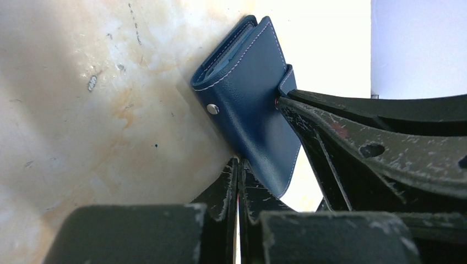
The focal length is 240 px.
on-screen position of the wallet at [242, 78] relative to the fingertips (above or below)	Above.
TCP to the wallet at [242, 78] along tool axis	2.3 centimeters.
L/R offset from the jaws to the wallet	Right: 0.3 centimeters.
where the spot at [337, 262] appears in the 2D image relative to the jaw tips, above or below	Below.
